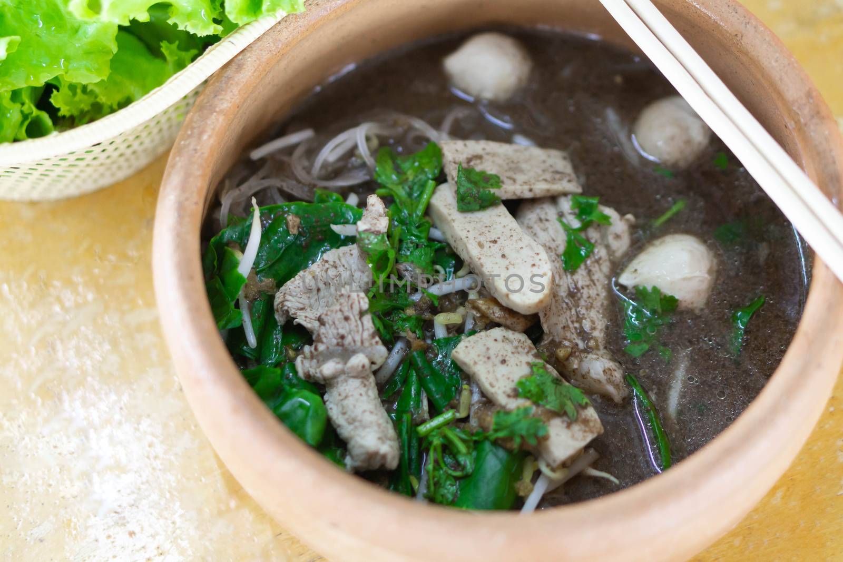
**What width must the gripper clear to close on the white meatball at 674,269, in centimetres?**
The white meatball at 674,269: about 2.4 cm.

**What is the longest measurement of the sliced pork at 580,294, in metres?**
My estimate is 0.057 m.

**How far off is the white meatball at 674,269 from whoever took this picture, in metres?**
Close to 0.286 m.

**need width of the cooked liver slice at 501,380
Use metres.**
I'd say 0.016 m.

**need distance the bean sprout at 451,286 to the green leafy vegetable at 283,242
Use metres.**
Best guess: 0.049 m.

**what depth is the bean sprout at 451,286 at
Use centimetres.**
28.8 cm.

